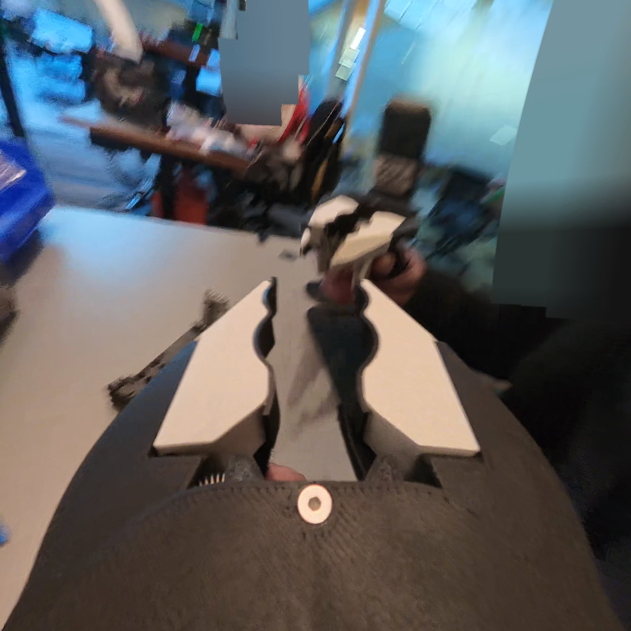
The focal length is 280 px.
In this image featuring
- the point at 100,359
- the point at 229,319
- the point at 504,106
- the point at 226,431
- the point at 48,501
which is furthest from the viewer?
the point at 504,106

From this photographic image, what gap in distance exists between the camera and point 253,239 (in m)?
0.542

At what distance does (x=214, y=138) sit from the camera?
1.514m

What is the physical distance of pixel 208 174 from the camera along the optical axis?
2.329 m

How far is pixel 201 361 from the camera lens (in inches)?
3.36

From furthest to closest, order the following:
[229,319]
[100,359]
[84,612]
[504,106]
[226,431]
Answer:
[504,106]
[100,359]
[229,319]
[226,431]
[84,612]

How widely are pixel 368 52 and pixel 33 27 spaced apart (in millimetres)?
4205

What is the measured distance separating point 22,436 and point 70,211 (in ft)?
1.312

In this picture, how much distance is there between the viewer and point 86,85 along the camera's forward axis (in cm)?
382.3

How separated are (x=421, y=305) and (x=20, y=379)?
1.268ft

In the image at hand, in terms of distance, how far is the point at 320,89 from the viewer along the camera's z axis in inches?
170.28

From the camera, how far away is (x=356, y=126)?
3737mm

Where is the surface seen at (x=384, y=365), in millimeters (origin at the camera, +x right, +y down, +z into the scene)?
(21, 15, 83)

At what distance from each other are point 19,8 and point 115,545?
608.6 cm

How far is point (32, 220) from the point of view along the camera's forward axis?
33.1 centimetres

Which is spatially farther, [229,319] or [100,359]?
[100,359]

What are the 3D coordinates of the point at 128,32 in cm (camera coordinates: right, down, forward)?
(-97.6, -147.9, 142.5)

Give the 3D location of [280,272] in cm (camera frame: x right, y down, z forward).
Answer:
(-6.1, -7.4, 46.9)

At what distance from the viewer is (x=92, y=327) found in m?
0.279

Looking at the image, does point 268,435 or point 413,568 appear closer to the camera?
point 413,568

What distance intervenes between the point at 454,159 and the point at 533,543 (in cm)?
357.3

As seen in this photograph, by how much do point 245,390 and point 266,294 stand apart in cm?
5.2
